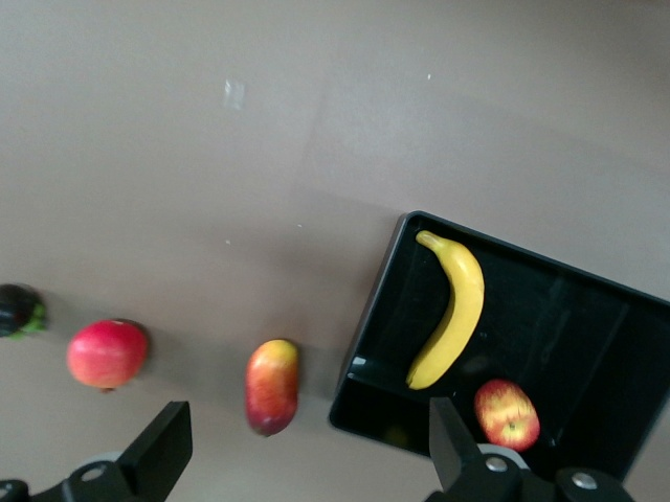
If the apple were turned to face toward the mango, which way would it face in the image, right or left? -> Left
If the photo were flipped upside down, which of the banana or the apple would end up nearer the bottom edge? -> The banana
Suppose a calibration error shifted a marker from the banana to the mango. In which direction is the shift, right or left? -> Left
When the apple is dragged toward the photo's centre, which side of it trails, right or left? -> Right
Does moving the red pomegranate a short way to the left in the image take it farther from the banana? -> Yes
